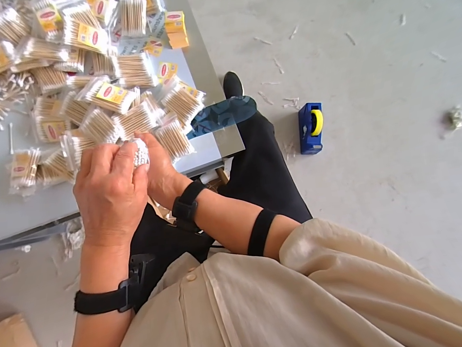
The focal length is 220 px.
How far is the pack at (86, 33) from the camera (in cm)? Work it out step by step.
Edge pixels: (63, 29), (108, 42)
Real size ~ 10.0 cm
Size in the image = sqrt((108 - 63)**2 + (42 - 29)**2) = 47 px
Distance from the camera = focal length * real size / size in the image = 220 * 10.0 / 47 = 46.8 cm
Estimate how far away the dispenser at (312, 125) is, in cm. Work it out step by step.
Edge pixels: (310, 102), (310, 154)
Real size ~ 22.0 cm
Size in the image = 154 - 102 = 52 px
Distance from the camera = focal length * real size / size in the image = 220 * 22.0 / 52 = 93.1 cm
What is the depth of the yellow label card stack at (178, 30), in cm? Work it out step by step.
Edge pixels: (172, 11), (179, 48)
Real size ~ 8.7 cm
Size in the image = sqrt((179 - 172)**2 + (48 - 11)**2) = 38 px
Distance from the camera = focal length * real size / size in the image = 220 * 8.7 / 38 = 50.4 cm
